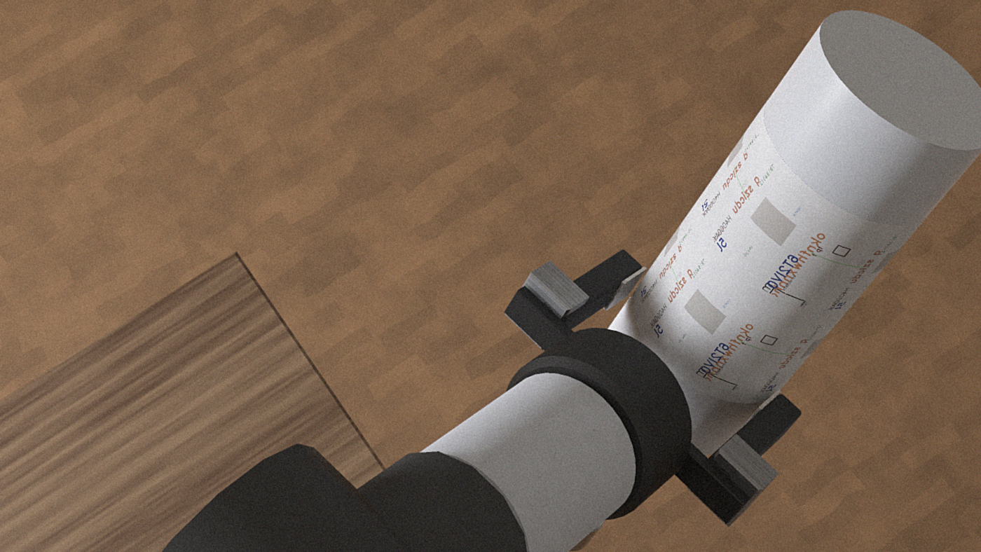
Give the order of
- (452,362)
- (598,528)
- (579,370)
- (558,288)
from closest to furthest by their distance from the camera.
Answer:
(579,370)
(558,288)
(598,528)
(452,362)

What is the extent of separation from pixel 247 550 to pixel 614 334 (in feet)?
0.637

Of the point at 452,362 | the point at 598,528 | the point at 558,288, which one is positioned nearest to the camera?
the point at 558,288

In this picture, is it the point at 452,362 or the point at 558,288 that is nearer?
the point at 558,288

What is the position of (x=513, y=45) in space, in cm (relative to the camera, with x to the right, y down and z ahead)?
(3.0, -30.6, 204.1)

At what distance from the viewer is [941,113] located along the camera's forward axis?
563 millimetres

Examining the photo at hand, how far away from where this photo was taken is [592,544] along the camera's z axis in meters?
1.813

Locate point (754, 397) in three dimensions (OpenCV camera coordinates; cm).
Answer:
(11.1, 5.1, 64.3)

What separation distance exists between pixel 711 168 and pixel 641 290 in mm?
1349

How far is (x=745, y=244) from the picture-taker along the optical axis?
1.953 feet

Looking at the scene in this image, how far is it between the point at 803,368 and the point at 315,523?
149.0cm

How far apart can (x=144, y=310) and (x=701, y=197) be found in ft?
1.433

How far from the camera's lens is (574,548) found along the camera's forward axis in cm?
75.4

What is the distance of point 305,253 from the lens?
6.372ft

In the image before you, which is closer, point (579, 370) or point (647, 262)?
point (579, 370)

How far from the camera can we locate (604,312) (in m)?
1.912

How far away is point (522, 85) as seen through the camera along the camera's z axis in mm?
2021

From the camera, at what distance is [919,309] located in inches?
75.19

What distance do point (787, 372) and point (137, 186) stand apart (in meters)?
1.465

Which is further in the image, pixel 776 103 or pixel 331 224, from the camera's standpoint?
pixel 331 224

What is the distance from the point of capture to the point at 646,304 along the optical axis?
2.119 feet

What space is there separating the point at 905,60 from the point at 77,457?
21.80 inches

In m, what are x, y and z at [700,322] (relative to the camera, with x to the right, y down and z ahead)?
(0.085, 0.019, 0.621)
